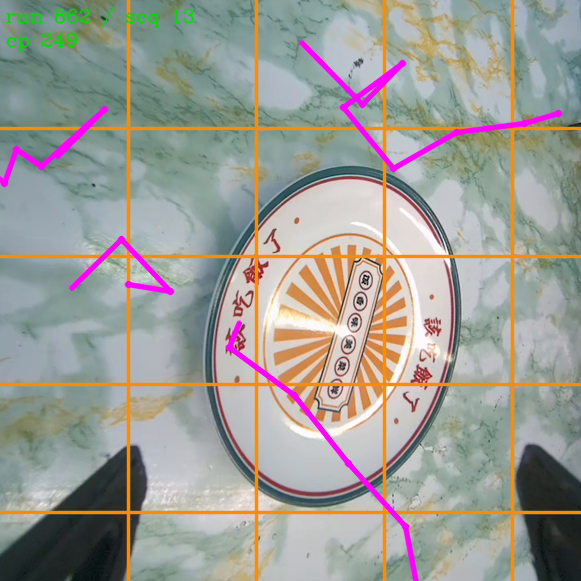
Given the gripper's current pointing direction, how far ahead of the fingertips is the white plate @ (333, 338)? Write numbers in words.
One hundred nineteen millimetres
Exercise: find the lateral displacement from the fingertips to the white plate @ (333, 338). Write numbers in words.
Right by six millimetres
